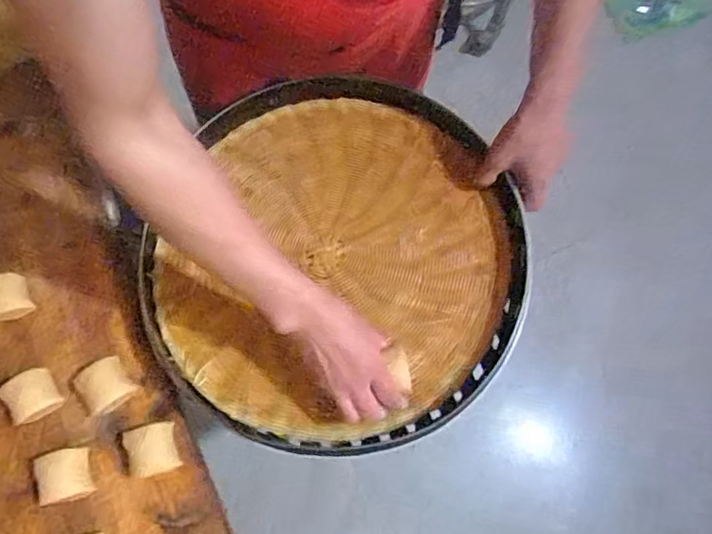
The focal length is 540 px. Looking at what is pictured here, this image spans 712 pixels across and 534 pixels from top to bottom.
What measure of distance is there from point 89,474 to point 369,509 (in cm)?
84.2

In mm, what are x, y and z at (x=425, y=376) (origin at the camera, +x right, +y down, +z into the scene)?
(79, 126, 622)

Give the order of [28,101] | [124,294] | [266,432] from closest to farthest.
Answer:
1. [266,432]
2. [124,294]
3. [28,101]

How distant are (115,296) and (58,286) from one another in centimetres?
7.8

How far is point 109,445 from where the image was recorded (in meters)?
0.612

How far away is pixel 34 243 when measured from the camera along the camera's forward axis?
27.01 inches

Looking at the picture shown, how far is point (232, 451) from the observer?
1.285 m

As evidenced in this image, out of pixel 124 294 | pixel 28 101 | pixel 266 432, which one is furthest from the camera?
pixel 28 101

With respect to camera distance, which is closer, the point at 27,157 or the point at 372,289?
the point at 372,289

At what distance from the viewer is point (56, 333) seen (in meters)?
0.653

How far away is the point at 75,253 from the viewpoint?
69.0cm

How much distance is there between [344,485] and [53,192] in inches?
37.45

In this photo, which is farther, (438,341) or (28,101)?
(28,101)

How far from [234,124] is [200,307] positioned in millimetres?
253

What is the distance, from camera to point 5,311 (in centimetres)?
65.3

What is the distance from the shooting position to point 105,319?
2.170ft

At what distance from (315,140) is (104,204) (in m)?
0.311

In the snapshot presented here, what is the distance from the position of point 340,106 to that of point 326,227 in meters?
0.171

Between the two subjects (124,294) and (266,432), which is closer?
(266,432)

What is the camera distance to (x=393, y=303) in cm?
65.2

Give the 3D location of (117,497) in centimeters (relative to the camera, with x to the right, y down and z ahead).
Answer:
(-27.6, 26.6, 59.9)

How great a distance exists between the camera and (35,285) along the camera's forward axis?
66.9 cm

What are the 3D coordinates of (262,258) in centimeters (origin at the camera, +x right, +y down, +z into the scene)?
(-8.4, -0.7, 47.6)
